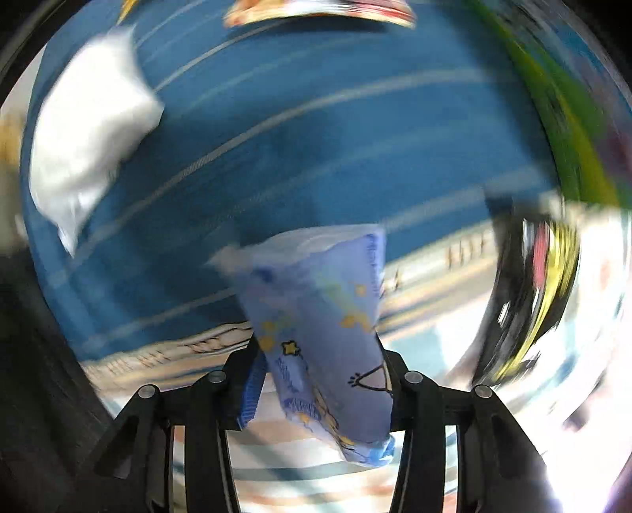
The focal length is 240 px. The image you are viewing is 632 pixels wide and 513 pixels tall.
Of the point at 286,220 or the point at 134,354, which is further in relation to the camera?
the point at 134,354

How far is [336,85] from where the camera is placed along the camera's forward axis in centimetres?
9.5

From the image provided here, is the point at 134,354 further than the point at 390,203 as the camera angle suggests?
Yes

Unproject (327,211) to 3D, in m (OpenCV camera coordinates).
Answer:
(0.006, -0.025, 0.113)

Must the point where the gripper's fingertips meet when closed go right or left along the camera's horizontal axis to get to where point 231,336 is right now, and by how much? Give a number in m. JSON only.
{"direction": "left", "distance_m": 0.049}

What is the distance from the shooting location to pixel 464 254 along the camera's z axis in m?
0.116

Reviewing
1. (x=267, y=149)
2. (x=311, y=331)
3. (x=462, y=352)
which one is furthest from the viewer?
(x=462, y=352)

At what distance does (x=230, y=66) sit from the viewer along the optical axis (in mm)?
92

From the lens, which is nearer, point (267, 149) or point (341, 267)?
point (341, 267)

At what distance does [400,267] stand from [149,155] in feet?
0.494

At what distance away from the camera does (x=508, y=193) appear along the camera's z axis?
0.105 m

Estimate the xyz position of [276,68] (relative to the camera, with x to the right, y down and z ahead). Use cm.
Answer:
(-1.9, -9.9, 9.3)

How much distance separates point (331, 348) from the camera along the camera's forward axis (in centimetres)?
8.1

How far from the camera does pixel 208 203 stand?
11.3cm

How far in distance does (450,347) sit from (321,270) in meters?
0.107

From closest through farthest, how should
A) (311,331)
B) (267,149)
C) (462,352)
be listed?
(311,331), (267,149), (462,352)

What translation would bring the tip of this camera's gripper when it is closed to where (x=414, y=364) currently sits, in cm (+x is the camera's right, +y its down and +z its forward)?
(6.1, 2.4, 0.6)

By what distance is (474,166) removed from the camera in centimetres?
10.2

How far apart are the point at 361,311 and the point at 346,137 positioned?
7.8 centimetres

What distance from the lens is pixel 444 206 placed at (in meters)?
0.109

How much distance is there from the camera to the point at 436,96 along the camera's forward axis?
3.66 inches

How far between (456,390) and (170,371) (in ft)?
0.575

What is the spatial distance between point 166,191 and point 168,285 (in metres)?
0.054

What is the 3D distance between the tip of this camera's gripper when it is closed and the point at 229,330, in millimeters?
49

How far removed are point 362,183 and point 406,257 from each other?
0.140 feet

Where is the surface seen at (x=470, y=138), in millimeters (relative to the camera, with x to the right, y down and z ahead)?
(83, -68, 98)

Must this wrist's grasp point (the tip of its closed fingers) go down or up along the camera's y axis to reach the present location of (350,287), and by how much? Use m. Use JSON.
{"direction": "up", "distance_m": 0.029}
